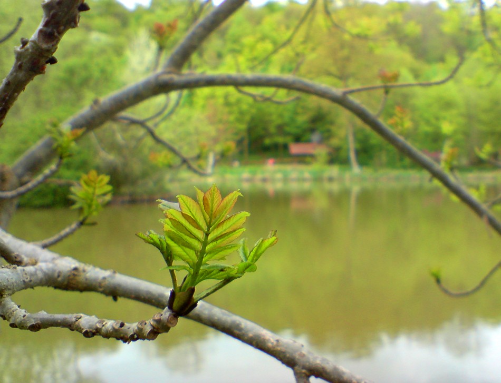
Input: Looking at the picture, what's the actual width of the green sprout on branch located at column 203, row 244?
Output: 3.4 inches
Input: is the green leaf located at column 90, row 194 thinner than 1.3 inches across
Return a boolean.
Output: false
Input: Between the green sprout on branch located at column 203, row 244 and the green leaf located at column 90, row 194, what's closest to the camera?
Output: the green sprout on branch
